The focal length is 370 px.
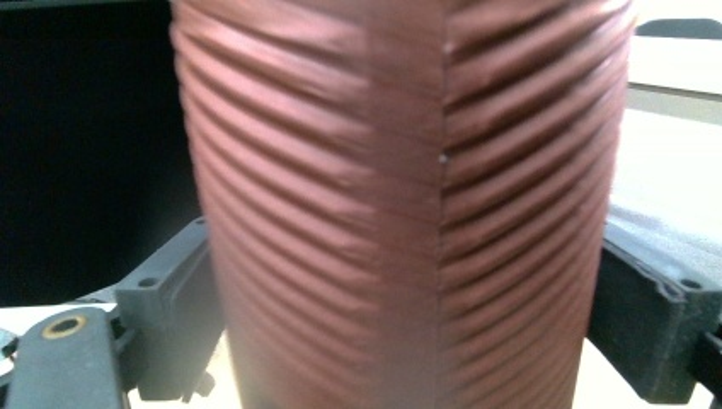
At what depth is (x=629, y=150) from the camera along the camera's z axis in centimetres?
145.7

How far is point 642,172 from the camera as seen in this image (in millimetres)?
1430

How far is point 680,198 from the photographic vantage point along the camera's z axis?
1.340 m

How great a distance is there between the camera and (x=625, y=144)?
146.5 cm

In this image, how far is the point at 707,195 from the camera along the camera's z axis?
1.269 m

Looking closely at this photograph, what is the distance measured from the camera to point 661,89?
1319 millimetres
